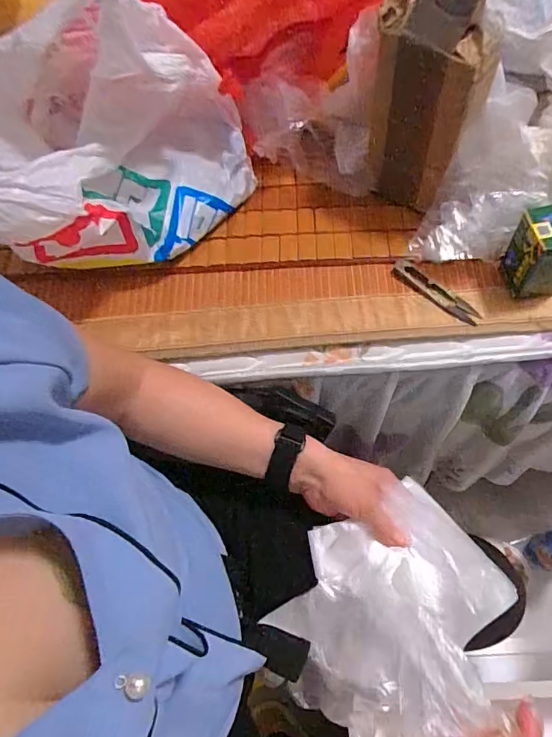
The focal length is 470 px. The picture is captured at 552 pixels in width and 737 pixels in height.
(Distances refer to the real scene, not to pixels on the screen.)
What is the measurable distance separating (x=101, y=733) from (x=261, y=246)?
0.43 meters

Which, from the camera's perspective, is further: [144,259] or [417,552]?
[144,259]

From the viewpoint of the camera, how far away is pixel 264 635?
365 millimetres

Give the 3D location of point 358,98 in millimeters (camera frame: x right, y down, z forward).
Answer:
(83, -261, 479)

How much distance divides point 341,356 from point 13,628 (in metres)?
0.33

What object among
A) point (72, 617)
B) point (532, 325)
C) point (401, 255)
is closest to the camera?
point (72, 617)

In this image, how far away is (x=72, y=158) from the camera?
0.41m

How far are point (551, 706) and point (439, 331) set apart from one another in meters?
0.64

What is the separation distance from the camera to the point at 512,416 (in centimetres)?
49.2

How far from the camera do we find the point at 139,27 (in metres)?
0.39

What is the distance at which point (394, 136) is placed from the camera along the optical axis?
480 mm

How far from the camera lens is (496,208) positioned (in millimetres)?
425

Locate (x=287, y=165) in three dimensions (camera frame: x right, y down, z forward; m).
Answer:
(0.016, -0.224, 0.550)

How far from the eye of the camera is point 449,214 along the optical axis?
1.462 ft

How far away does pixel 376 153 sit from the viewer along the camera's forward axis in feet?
1.64

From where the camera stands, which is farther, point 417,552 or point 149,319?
point 149,319

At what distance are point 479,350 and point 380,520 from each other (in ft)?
0.62

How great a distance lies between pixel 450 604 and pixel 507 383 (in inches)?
8.72

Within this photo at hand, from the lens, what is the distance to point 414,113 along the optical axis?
0.45m

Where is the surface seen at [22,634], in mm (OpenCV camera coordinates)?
(-109, 116, 203)

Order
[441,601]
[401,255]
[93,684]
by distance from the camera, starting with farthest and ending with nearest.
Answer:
[401,255], [441,601], [93,684]

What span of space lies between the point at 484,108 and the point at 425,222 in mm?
106

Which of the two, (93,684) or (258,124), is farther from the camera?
(258,124)
